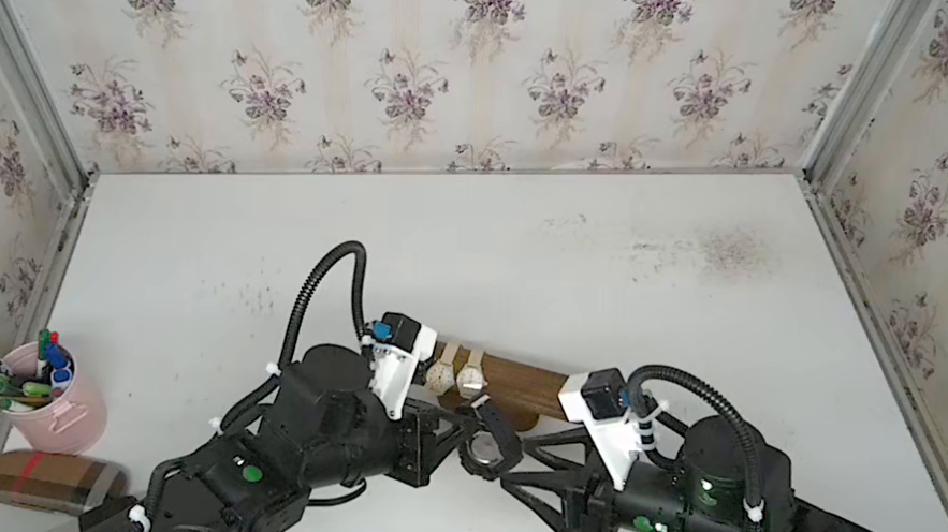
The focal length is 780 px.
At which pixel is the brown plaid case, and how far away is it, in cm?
(47, 481), 86.6 cm
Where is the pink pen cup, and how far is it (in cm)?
(39, 385), 84.2 cm
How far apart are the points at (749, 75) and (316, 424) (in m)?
0.87
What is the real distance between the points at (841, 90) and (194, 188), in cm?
98.8
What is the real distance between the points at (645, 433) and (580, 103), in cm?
67.1
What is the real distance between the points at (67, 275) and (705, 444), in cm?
89.1
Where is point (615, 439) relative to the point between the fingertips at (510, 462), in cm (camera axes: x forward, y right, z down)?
-7.9, 7.5, -4.0
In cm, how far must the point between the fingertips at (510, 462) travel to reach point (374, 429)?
12.8
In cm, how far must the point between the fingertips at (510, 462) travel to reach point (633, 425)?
13.2
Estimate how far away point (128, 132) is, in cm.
118.5
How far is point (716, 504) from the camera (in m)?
0.56
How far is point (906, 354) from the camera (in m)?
1.07
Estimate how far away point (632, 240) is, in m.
1.14
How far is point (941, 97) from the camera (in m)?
1.01
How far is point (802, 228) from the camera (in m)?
1.16
